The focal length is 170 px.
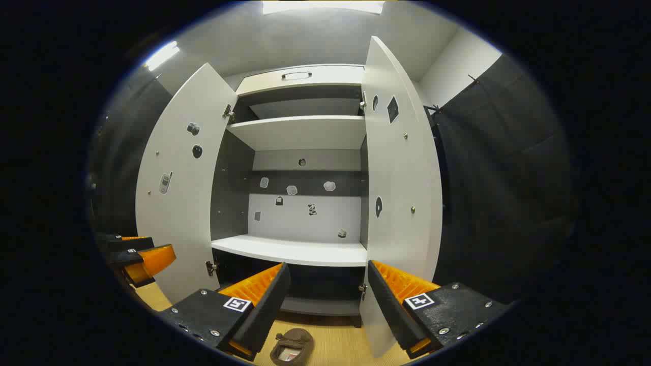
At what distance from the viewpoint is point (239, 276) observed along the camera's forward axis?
49.2cm

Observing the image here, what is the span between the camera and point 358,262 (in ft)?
1.17

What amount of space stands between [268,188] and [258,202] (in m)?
0.09

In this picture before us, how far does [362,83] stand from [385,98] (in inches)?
9.99

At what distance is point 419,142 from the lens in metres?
0.15

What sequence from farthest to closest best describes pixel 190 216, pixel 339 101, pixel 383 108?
pixel 339 101
pixel 190 216
pixel 383 108

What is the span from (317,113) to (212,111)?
1.475 feet

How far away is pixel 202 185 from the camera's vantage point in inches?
14.34

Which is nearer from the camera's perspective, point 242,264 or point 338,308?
point 338,308

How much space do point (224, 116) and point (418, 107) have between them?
0.55 metres

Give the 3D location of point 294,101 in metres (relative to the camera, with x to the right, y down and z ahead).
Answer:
(-0.129, -0.387, 0.556)

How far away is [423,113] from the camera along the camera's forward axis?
145 millimetres

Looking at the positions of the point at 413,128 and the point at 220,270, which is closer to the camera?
the point at 413,128

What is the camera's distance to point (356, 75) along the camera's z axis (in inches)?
17.32

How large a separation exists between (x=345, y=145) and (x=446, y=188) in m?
0.69

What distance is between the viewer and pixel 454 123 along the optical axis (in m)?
0.72

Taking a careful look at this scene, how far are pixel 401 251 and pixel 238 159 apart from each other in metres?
0.65

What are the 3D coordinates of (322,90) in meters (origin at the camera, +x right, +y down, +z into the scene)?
(-0.015, -0.394, 0.484)

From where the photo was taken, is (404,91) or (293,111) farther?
(293,111)

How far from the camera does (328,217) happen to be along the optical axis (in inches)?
27.35

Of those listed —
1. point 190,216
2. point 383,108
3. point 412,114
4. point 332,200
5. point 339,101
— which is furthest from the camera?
point 332,200

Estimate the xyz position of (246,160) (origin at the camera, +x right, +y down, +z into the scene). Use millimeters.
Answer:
(-357, -136, 655)

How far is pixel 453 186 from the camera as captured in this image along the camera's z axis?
0.74 metres
